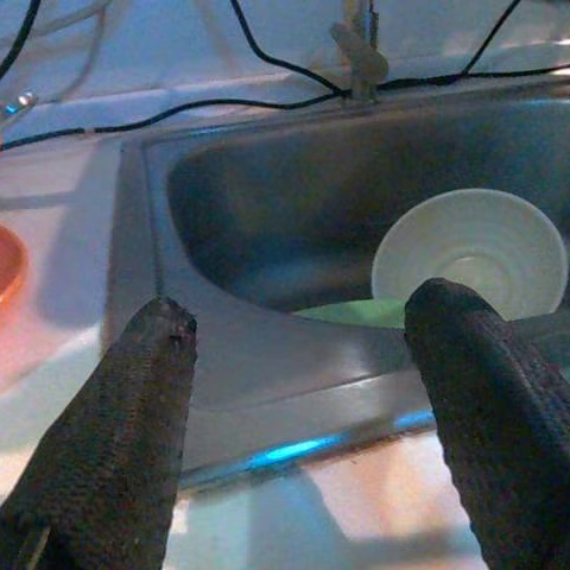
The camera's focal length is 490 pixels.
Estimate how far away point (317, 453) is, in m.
0.128
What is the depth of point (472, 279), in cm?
45.9
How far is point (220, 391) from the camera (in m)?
0.150
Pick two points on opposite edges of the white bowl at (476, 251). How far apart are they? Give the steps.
Actual size ≈ 16.1 cm
Edges: (382, 239), (568, 263)
Apparent size = √((568 - 382)² + (263 - 239)²) = 188 px
